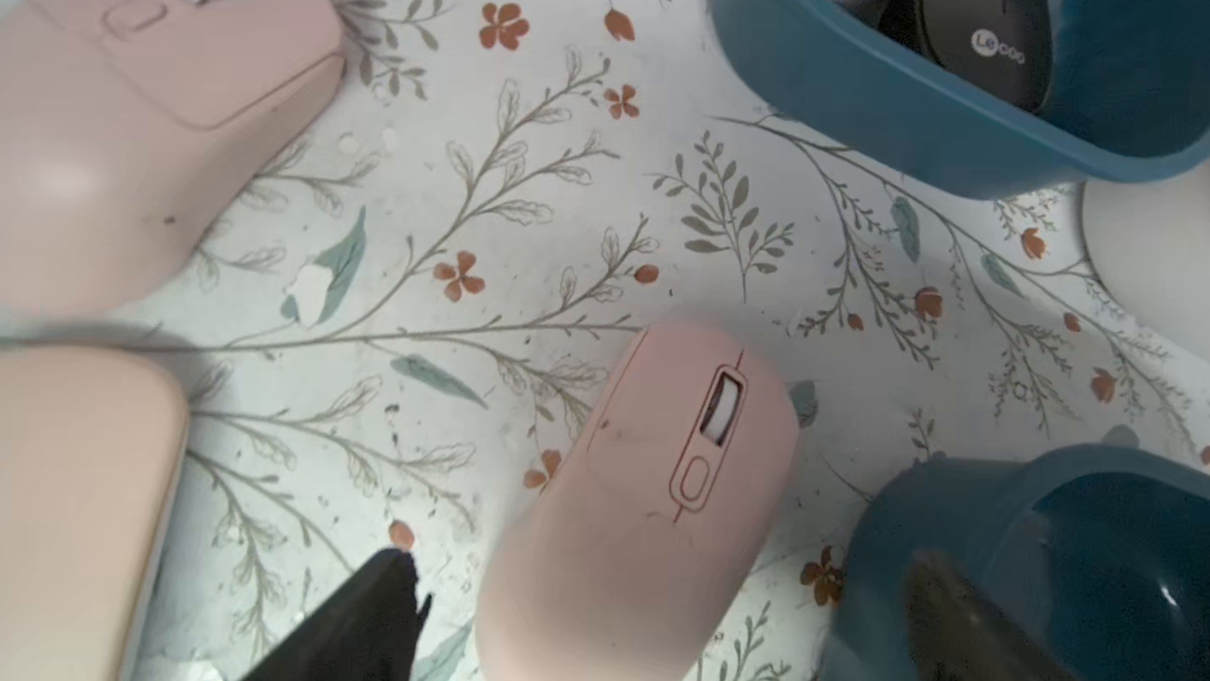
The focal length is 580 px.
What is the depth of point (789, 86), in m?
0.18
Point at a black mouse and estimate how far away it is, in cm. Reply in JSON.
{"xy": [968, 10], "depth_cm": 20.6}
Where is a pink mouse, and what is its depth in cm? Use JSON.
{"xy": [620, 566], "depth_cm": 13.9}
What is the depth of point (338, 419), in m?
0.16
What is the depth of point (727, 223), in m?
0.20
